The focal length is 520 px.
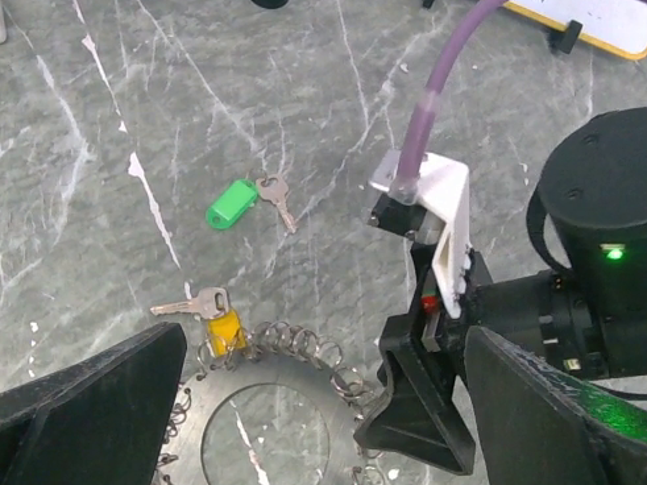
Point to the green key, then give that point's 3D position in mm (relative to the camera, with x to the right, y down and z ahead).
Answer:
(236, 203), at (-67, -30, 404)

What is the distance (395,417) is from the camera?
282 mm

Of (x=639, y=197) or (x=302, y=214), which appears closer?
(x=639, y=197)

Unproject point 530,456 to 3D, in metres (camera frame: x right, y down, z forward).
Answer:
(0.039, 0.040, 0.093)

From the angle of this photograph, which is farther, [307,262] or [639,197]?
[307,262]

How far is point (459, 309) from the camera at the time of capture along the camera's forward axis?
0.243 metres

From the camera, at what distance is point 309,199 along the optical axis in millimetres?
423

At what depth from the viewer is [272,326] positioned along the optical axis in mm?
377

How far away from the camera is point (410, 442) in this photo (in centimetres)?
28.9

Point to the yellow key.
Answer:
[224,334]

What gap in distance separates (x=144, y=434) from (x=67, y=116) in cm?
35.7

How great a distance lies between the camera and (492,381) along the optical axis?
11.8 cm

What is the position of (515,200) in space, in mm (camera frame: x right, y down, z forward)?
(175, -38, 465)

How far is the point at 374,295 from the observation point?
40.2 cm

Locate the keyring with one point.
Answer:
(286, 373)

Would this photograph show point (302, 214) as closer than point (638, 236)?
No

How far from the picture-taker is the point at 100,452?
9.9cm

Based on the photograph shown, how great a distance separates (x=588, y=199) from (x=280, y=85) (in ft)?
1.102

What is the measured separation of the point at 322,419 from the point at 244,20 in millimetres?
354

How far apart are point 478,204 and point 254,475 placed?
288 millimetres
